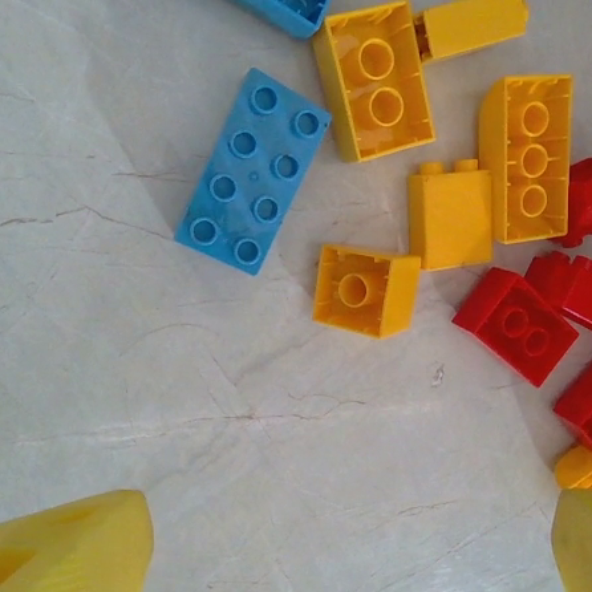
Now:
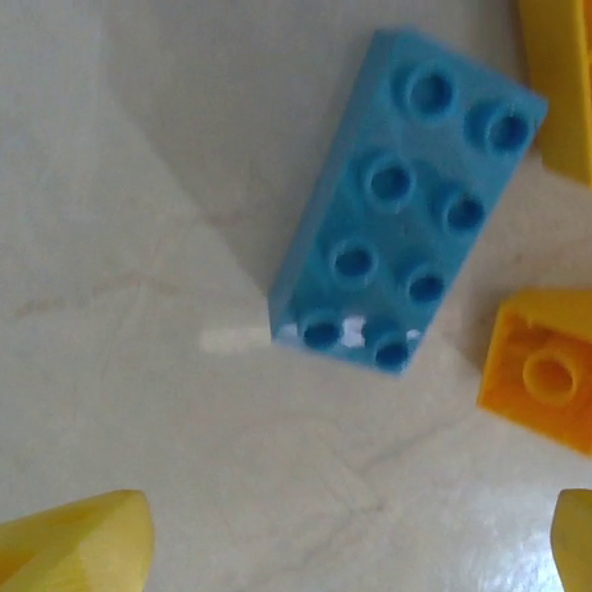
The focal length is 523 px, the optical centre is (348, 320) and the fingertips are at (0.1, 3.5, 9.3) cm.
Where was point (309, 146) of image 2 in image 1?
[203, 137]
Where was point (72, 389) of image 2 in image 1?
[28, 286]
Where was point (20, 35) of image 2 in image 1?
[41, 55]
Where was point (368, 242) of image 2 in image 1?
[232, 177]
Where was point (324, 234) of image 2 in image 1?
[207, 174]
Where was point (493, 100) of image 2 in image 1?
[301, 108]
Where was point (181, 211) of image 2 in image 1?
[121, 168]
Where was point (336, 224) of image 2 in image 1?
[214, 169]
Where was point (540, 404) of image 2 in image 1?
[349, 308]
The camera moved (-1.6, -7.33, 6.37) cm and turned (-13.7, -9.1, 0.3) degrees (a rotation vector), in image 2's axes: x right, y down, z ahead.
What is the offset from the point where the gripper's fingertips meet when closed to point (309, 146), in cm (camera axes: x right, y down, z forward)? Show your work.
Same point in image 1: (203, 137)
Lens distortion: small
Corrected for the turn = (203, 137) rotated by (13.7, 9.1, -0.3) degrees = (276, -10)
Disparity in y = -10 - 146 = -156 px
Pixels from centre = -10 - 320 = -330 px
Depth = (focal length · move down - pixels from centre · move ahead) / disparity = (523 · (-7.33) - (-330) · 6.37) / (-156) = (-3833.59 - (-2102.1)) / (-156) = -1731.49 / (-156) = 11.1 cm
Right of the camera = (x - centre x) · depth / focal length = (309 - 348) · 11.1 / 523 = -0.8 cm
Down from the camera = (y - centre y) · depth / focal length = (146 - 320) · 11.1 / 523 = -3.7 cm
Offset = (right, down, depth) - fingertips = (-0.8, -3.7, 11.1) - (0.1, 3.5, 9.3) = (-0.9, -7.2, 1.8) cm
Would closing now pinch that exact spot? no
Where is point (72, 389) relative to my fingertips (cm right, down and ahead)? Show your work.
Same point in image 1: (28, 286)
Lens distortion: small
Corrected for the turn = (28, 286) rotated by (13.7, 9.1, -0.3) degrees = (122, 165)
Disparity in y = 165 - 389 = -224 px
Pixels from centre = 165 - 320 = -155 px
Depth = (focal length · move down - pixels from centre · move ahead) / disparity = (523 · (-7.33) - (-155) · 6.37) / (-224) = (-3833.59 - (-987.35)) / (-224) = -2846.24 / (-224) = 12.7 cm
Right of the camera = (x - centre x) · depth / focal length = (72 - 348) · 12.7 / 523 = -6.7 cm
Down from the camera = (y - centre y) · depth / focal length = (389 - 320) · 12.7 / 523 = 1.7 cm
Offset = (right, down, depth) - fingertips = (-6.7, 1.7, 12.7) - (0.1, 3.5, 9.3) = (-6.8, -1.8, 3.4) cm
Would closing now pinch that exact spot? no
